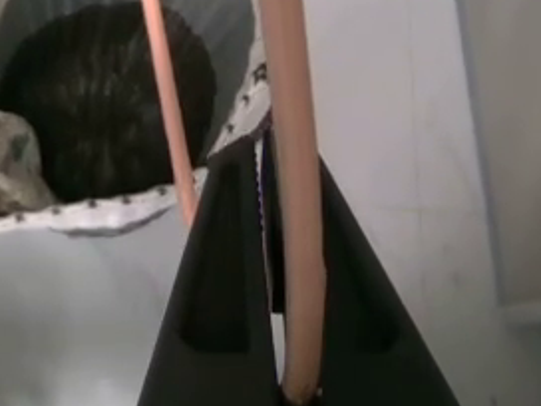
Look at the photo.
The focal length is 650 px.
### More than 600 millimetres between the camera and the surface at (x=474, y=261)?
Yes

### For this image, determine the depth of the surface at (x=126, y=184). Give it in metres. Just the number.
1.037

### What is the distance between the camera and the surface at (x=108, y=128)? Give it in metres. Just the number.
1.063

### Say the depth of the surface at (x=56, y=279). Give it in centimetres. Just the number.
99.7

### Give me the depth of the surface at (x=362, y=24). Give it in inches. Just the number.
49.8

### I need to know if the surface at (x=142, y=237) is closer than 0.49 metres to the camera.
No

